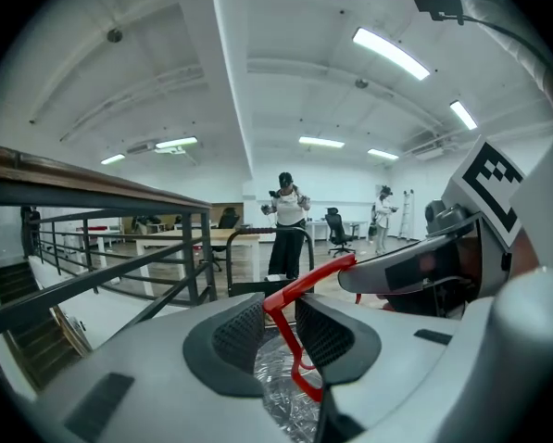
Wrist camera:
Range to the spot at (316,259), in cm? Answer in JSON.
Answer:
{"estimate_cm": 286.8}
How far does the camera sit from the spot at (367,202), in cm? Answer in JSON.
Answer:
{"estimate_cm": 500.8}
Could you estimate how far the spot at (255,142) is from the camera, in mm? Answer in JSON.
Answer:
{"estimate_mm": 4174}
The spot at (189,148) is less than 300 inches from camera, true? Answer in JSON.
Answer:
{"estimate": true}
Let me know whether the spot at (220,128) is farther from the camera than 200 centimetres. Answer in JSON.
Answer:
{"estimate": true}
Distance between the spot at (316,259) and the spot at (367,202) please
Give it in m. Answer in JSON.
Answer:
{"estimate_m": 3.845}
